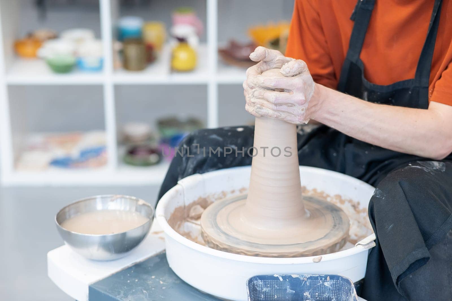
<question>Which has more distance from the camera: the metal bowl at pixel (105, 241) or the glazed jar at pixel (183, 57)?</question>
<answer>the glazed jar</answer>
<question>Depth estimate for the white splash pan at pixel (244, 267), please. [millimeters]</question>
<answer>1497 millimeters</answer>
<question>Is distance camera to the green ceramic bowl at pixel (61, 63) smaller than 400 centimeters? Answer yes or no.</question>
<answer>yes</answer>
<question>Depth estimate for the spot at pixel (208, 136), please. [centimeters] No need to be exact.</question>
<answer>181 centimeters</answer>
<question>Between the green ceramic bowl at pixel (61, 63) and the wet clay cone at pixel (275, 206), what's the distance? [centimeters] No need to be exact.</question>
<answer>133 centimeters</answer>
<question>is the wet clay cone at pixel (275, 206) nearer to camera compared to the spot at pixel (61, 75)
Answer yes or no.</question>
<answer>yes</answer>
